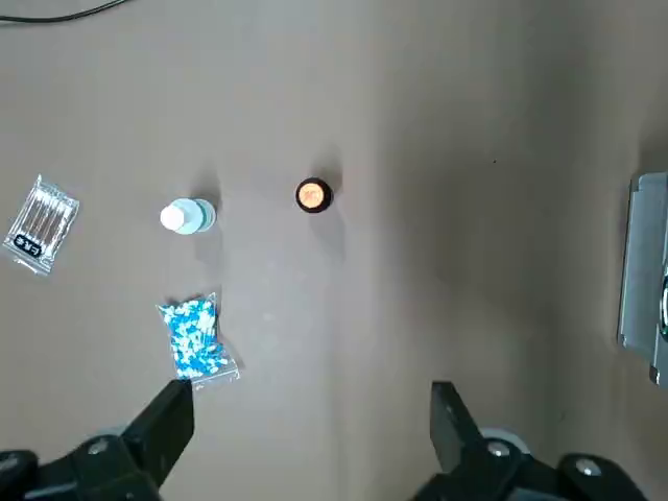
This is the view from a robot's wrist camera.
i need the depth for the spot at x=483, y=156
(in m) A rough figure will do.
0.56 m.
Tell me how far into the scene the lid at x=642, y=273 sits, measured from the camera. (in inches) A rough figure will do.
21 in.
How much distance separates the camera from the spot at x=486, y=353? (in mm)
596 mm.
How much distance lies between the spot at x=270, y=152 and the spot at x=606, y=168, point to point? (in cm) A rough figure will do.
47 cm.
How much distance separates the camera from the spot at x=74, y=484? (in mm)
83 mm.
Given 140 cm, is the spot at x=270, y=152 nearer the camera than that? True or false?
True.
